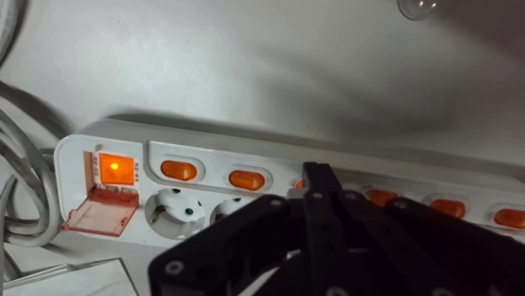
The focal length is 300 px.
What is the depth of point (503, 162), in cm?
21.3
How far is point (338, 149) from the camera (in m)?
0.21
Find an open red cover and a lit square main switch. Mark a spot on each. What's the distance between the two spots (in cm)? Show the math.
Open red cover: pixel (104, 211), depth ≈ 18.2 cm
Lit square main switch: pixel (117, 169), depth ≈ 18.7 cm
Offset in the image plane ≈ 2.6 cm
Depth offset = 18.7 - 18.2 = 0.5 cm
Straight-line distance = √(offset in the image plane² + depth offset²) = √(2.6² + 0.5²) = 2.6 cm
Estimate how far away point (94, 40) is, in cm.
19.3
